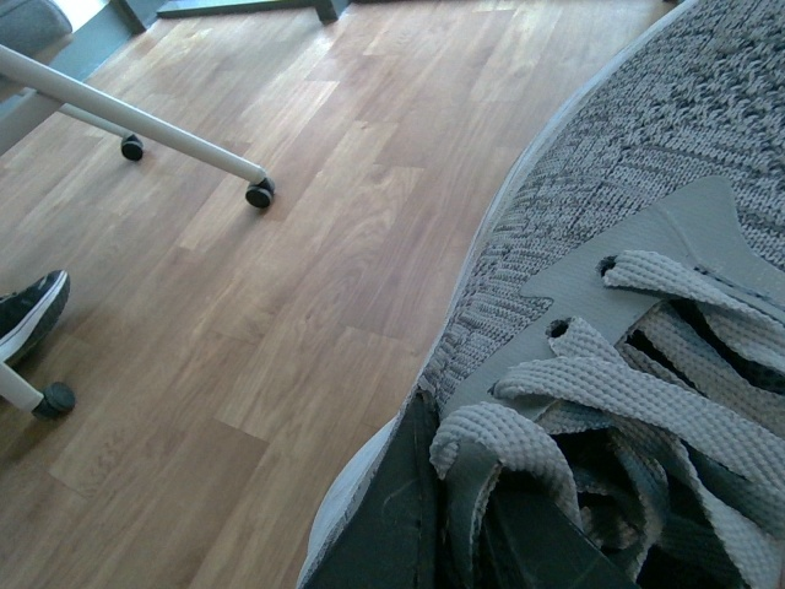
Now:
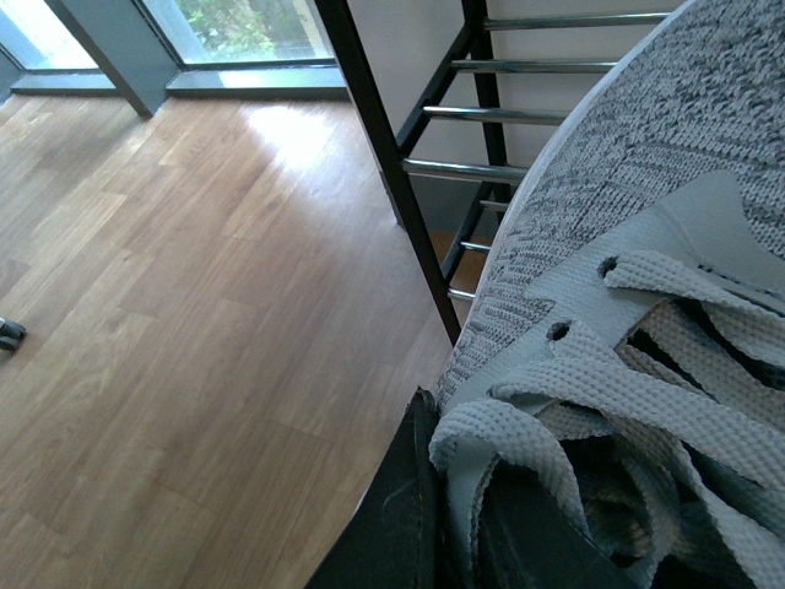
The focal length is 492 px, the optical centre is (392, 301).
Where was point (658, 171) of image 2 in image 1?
moved
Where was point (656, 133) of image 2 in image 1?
moved
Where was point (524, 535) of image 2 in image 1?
on the gripper
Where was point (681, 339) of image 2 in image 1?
moved
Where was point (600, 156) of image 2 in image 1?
moved
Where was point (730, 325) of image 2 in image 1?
on the gripper
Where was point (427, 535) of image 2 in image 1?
on the gripper
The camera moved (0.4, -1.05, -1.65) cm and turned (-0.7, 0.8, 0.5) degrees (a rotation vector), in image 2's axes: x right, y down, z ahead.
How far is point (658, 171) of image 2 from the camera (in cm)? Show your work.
Same point in image 1: it moved, so can't triangulate
Depth ≈ 9.8 cm
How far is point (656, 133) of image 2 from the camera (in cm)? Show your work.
Same point in image 1: it moved, so can't triangulate
Depth ≈ 10.3 cm
